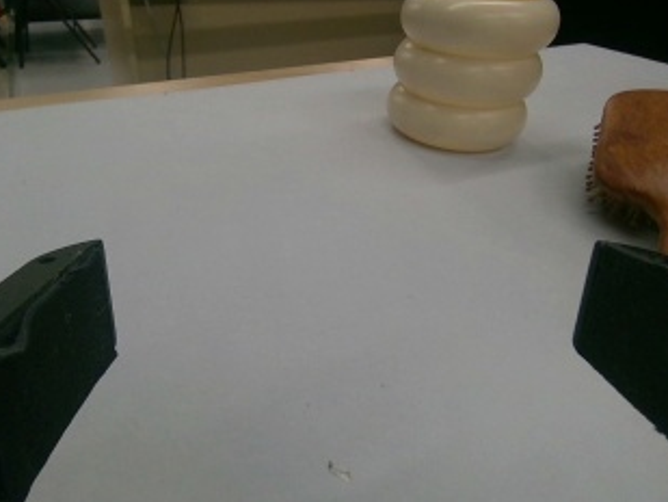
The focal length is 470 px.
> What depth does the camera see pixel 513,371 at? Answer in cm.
18.7
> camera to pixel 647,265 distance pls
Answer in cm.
8.4
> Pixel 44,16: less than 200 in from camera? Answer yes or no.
Yes
